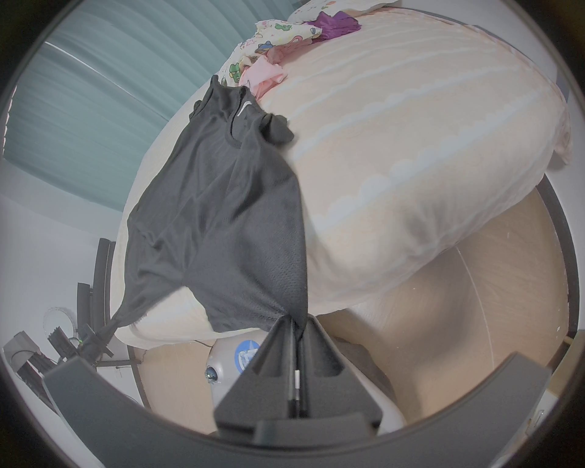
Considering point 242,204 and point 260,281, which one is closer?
point 260,281

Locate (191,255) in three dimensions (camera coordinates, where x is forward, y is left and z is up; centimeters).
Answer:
(18.2, 13.0, -2.9)

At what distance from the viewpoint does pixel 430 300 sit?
1.176 feet

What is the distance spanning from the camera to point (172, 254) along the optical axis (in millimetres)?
204

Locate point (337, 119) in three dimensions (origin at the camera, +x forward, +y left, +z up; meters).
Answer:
(0.135, -0.046, 0.116)

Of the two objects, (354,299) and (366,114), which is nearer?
(366,114)

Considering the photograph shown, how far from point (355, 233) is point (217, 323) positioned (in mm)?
188

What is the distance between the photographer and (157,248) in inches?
9.13

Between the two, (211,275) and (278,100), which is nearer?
(211,275)

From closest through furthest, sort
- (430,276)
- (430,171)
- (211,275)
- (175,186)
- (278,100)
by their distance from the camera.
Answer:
(430,171), (211,275), (278,100), (175,186), (430,276)

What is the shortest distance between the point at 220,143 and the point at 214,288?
22.6 cm

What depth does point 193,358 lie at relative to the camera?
0.736 meters

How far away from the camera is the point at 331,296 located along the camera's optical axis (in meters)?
0.143

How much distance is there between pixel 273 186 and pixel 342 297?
5.03 inches

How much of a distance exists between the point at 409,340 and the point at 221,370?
0.538 metres

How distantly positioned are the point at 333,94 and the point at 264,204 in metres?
0.163

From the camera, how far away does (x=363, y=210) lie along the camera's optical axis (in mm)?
108

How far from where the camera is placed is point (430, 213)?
0.095 meters

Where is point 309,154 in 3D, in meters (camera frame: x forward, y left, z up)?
(0.138, -0.016, 0.074)

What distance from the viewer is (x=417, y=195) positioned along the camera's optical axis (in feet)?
0.311

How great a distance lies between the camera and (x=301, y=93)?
18.1cm

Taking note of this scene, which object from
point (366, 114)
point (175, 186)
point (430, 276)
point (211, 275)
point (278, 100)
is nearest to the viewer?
point (366, 114)

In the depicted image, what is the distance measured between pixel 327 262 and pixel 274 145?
0.133m
